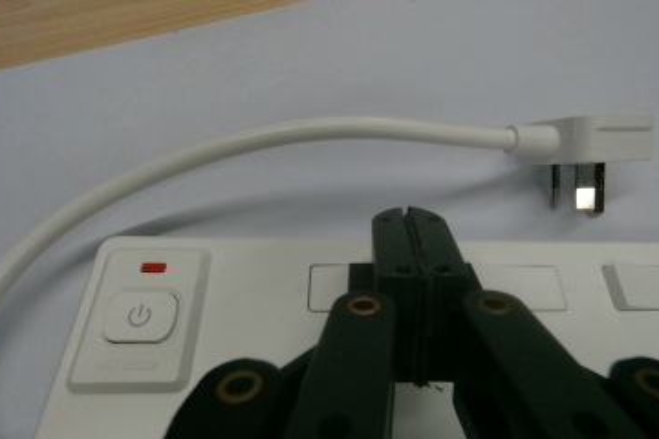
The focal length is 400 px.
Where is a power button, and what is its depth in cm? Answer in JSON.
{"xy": [141, 313], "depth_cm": 10.4}
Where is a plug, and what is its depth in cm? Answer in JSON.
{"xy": [583, 141], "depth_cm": 13.3}
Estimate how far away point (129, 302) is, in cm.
10.5
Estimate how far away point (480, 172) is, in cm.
16.6
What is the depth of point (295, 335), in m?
0.106
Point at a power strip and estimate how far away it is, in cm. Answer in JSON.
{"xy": [194, 304], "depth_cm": 10.7}
